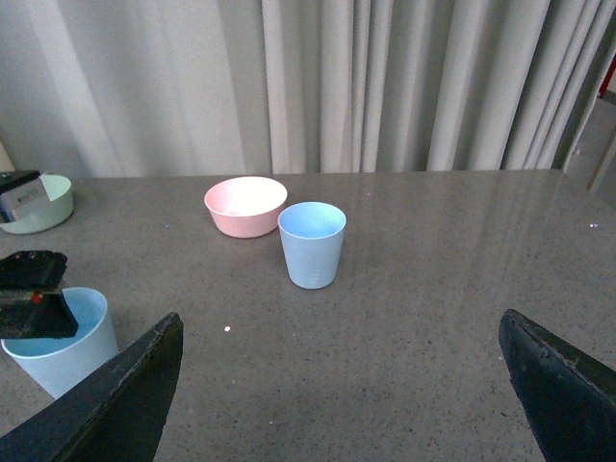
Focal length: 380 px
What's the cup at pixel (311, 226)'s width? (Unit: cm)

6.5 cm

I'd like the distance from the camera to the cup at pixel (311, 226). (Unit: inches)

18.6 in

